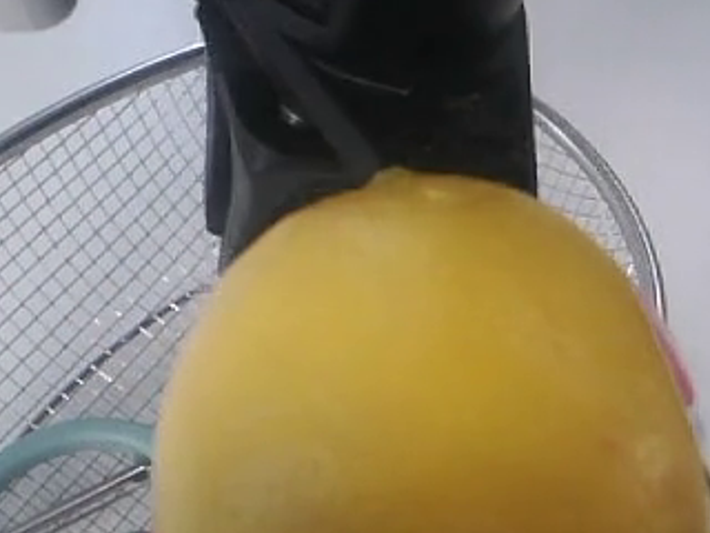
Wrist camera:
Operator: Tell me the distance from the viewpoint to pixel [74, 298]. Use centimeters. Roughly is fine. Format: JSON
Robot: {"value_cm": 35}
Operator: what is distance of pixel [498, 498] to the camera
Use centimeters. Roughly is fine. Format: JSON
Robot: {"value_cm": 9}
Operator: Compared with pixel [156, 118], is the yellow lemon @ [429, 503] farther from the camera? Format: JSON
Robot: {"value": false}
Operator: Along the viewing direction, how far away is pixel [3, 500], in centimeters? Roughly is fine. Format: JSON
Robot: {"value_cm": 32}
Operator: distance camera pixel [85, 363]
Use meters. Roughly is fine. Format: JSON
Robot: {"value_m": 0.34}
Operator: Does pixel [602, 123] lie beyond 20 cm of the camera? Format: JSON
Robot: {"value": true}
